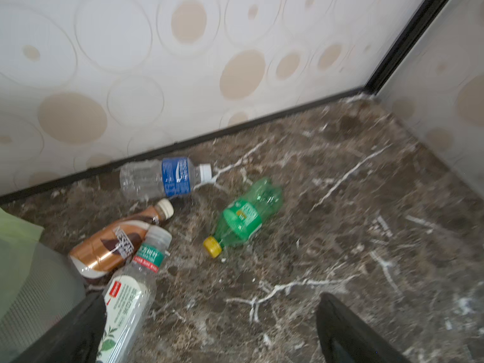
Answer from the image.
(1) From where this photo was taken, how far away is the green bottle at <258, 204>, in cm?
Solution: 35.2
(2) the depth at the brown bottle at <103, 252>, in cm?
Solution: 30.9
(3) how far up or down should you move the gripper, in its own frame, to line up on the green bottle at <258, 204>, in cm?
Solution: 9.7 down
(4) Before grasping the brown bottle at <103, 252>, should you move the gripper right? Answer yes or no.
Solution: No
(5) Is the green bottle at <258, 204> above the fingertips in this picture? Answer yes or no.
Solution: Yes
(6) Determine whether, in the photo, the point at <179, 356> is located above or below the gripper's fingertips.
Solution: Below
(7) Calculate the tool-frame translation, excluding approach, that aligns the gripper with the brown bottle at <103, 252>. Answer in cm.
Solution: 15.2 left / 13.2 down
